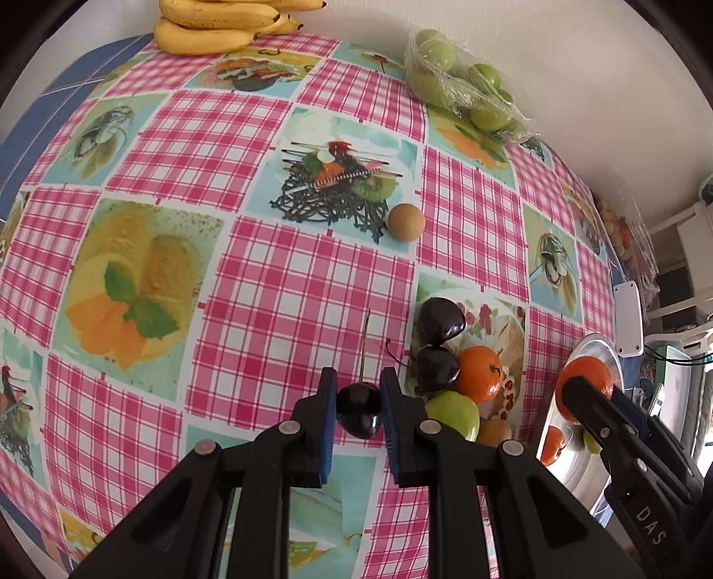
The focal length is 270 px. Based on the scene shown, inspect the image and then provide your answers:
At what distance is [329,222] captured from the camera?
0.572ft

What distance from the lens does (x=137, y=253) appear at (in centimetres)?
13.2

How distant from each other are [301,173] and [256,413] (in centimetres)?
16.1

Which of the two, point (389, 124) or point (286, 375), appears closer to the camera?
point (286, 375)

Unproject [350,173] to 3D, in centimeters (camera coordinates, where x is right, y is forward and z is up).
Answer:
(-0.3, 18.9, 10.0)

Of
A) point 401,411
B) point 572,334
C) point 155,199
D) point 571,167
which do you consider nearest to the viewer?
point 401,411

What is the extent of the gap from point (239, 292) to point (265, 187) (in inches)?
2.99

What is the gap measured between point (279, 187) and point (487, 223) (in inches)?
7.08

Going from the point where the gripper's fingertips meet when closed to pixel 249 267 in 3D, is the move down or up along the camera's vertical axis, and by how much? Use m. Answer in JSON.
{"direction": "up", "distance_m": 0.058}

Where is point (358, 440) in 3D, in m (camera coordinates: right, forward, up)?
(0.002, 0.150, -0.080)

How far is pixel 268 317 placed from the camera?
151 millimetres

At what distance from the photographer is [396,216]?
171 mm

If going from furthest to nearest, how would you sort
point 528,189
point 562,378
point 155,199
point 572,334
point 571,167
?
point 571,167
point 528,189
point 572,334
point 155,199
point 562,378

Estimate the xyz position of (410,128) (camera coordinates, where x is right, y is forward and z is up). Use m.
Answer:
(0.053, 0.218, 0.170)

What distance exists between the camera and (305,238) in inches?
6.59

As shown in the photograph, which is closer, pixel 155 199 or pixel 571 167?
pixel 155 199

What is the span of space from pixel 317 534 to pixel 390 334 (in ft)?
0.462

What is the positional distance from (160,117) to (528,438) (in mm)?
435

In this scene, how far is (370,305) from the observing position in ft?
0.560

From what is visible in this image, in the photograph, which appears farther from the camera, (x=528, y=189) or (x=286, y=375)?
(x=528, y=189)

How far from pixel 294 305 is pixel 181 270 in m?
0.075

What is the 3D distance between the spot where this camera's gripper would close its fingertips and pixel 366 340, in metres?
0.038

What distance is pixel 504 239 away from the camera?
22.3 cm

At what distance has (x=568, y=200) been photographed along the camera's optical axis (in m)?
0.299

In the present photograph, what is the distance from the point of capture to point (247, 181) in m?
0.164

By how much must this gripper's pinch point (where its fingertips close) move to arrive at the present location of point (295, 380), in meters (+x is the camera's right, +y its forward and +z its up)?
(-0.033, 0.017, -0.007)

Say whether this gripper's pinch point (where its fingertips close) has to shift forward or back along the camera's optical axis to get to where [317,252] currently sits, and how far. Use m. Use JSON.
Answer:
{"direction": "forward", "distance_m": 0.037}
